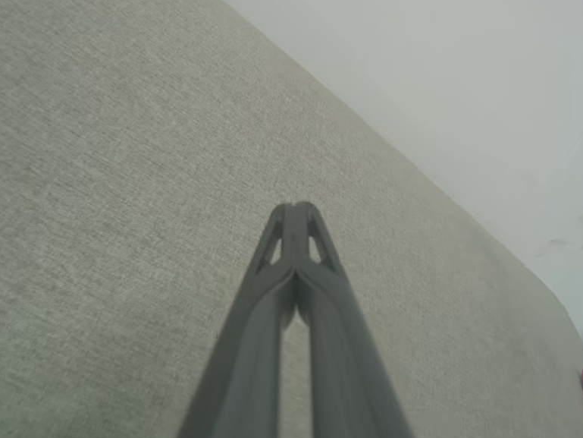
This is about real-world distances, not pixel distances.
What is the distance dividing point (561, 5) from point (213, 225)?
0.599 meters

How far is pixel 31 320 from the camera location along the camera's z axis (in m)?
0.147

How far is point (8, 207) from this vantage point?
15.6cm

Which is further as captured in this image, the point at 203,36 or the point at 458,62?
the point at 458,62

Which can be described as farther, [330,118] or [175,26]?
[330,118]

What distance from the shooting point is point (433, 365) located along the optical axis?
11.09 inches

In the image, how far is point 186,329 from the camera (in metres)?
0.183

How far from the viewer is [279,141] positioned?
0.296 m

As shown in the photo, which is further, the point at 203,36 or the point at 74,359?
the point at 203,36

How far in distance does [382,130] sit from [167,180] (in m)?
0.543

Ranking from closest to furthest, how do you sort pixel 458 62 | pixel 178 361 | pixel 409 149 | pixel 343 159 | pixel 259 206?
pixel 178 361
pixel 259 206
pixel 343 159
pixel 458 62
pixel 409 149

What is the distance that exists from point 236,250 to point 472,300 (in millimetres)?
269

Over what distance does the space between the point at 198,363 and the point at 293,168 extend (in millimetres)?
160

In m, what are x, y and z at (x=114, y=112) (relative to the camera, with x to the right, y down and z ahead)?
(-0.100, -0.060, 0.211)

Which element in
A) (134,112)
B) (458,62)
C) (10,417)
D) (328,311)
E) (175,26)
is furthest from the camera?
(458,62)

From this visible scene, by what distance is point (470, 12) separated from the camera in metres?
0.512

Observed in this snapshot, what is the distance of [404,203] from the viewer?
15.24 inches

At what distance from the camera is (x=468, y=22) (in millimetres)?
523

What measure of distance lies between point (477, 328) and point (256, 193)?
0.252 metres

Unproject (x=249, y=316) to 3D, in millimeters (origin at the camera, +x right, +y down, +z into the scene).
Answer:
(-8, 18, 71)

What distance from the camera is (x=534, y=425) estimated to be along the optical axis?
13.23 inches

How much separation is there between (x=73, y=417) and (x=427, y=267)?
290mm

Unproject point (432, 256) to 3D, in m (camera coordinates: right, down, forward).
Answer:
(0.139, 0.036, 0.364)
